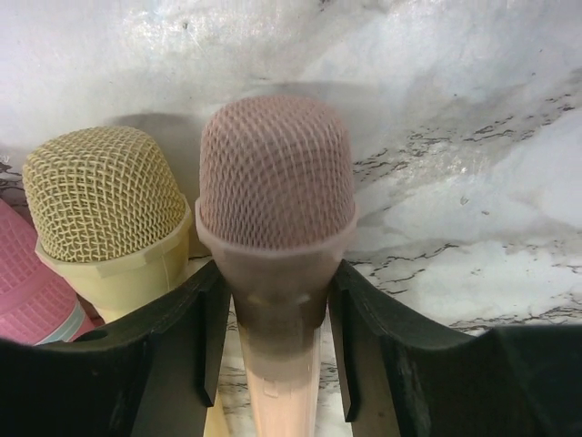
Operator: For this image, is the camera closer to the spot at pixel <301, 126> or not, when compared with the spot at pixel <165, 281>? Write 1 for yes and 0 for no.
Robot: 1
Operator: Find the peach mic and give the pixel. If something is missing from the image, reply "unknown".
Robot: <275, 173>
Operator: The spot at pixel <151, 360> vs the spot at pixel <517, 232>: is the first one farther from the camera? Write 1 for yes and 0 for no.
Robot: 0
